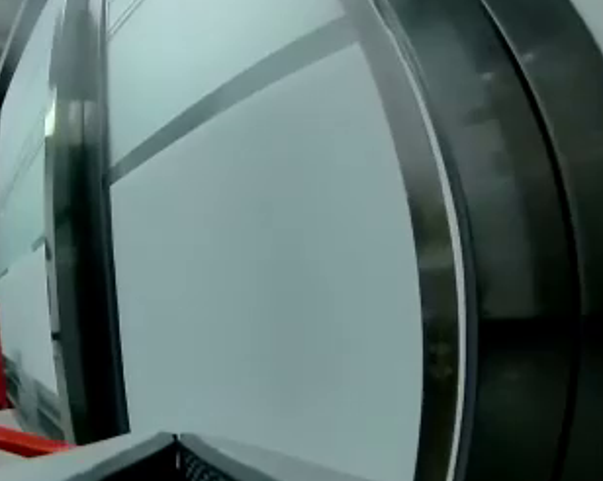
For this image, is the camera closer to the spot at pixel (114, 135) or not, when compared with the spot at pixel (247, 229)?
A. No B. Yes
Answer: A
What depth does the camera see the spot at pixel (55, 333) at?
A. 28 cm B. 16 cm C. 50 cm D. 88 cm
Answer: C
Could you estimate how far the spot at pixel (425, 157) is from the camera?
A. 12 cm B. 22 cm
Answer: B
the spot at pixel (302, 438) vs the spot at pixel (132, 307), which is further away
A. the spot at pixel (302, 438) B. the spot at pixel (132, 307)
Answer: B
